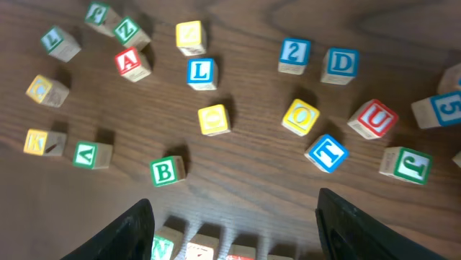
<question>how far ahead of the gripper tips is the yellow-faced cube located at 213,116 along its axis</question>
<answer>~7.0 in</answer>
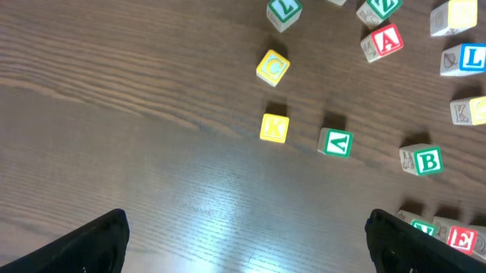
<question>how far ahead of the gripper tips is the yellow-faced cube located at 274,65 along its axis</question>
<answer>~8.7 in</answer>
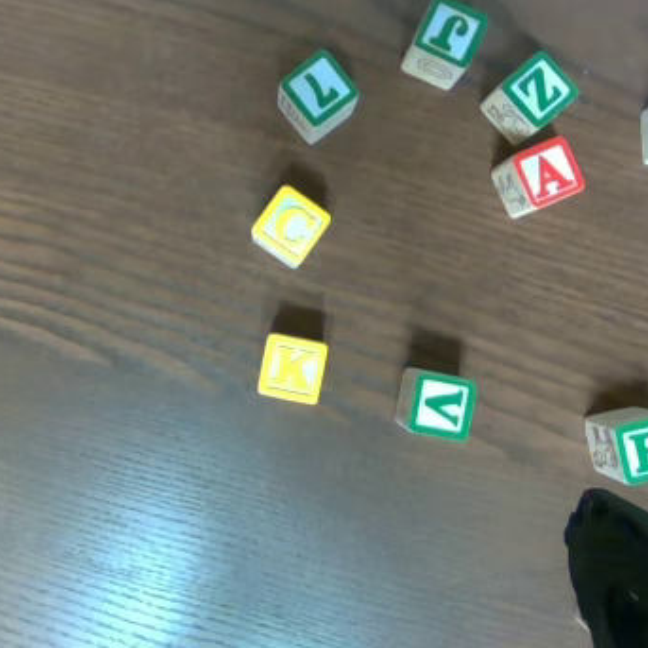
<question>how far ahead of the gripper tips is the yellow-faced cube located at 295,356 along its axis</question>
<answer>~7.5 in</answer>
